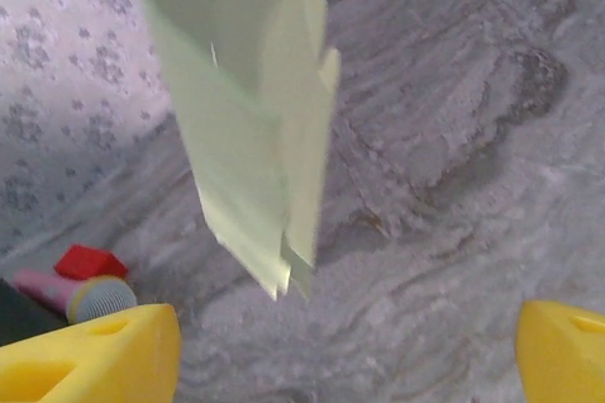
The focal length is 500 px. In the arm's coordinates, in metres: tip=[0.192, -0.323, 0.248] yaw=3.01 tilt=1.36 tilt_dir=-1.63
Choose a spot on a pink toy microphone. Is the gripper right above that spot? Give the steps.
Pink toy microphone: pixel (82, 300)
Spot straight below the gripper: below the picture
Offset right in the picture ≈ -0.274 m
Offset up in the picture ≈ 0.177 m
Picture right, in the arm's axes = (cos(yaw), sin(yaw)) = (cos(3.01), sin(3.01)) = (-0.991, 0.131)
Picture up, in the arm's axes = (-sin(yaw), cos(yaw)) = (-0.131, -0.991)
Move = offset right × picture right + offset up × picture up = -0.274 × (-0.991, 0.131) + 0.177 × (-0.131, -0.991) = (0.248, -0.211) m
Target = tip + move = (0.192, -0.323) + (0.248, -0.211) = (0.440, -0.534) m
Distance to move = √(0.248² + (-0.211)²) = 0.326 m
Lined up (within 0.02 m)? 0.326 ≥ 0.02, so no
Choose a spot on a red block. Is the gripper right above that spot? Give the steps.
Red block: pixel (82, 262)
Spot straight below the gripper: below the picture
Offset right in the picture ≈ -0.316 m
Offset up in the picture ≈ 0.237 m
Picture right, in the arm's axes = (cos(yaw), sin(yaw)) = (cos(3.01), sin(3.01)) = (-0.991, 0.131)
Picture up, in the arm's axes = (-sin(yaw), cos(yaw)) = (-0.131, -0.991)
Move = offset right × picture right + offset up × picture up = -0.316 × (-0.991, 0.131) + 0.237 × (-0.131, -0.991) = (0.282, -0.276) m
Target = tip + move = (0.192, -0.323) + (0.282, -0.276) = (0.474, -0.599) m
Distance to move = √(0.282² + (-0.276)²) = 0.395 m
Lined up (within 0.02 m)? 0.395 ≥ 0.02, so no
